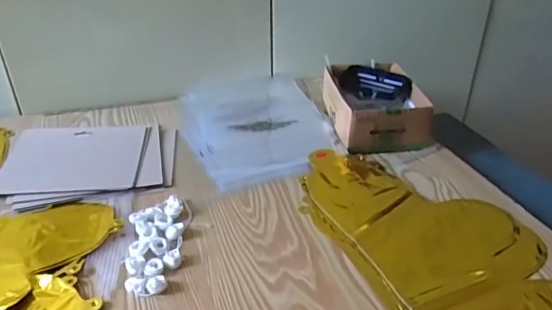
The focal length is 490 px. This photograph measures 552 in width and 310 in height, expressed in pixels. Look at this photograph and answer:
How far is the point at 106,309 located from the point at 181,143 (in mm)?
343

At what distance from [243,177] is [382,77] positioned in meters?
0.309

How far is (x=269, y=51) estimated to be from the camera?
0.961 metres

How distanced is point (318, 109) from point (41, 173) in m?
0.463

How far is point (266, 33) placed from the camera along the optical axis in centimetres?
94.3

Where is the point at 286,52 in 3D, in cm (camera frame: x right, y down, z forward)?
(2.1, -22.9, 110.5)

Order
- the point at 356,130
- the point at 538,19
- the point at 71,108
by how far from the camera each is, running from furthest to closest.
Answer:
the point at 538,19, the point at 71,108, the point at 356,130

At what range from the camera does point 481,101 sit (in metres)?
1.514

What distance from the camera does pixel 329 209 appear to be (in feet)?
2.035

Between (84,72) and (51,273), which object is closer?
(51,273)

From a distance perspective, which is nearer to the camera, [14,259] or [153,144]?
[14,259]

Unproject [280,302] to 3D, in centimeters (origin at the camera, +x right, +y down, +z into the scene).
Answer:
(0.5, 15.0, 48.9)

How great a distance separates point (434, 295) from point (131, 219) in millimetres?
356

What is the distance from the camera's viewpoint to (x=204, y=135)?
0.787 meters

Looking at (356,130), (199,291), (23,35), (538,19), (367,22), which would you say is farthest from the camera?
(538,19)

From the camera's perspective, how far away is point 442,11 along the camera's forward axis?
3.520ft

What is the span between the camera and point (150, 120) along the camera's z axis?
0.844m

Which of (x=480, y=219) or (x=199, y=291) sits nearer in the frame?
(x=199, y=291)

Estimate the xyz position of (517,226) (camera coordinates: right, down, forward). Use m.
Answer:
(0.288, 0.086, 0.592)

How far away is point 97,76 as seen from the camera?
868mm

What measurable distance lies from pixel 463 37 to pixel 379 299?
0.785 metres

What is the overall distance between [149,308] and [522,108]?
1343 mm

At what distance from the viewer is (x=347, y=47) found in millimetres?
1123
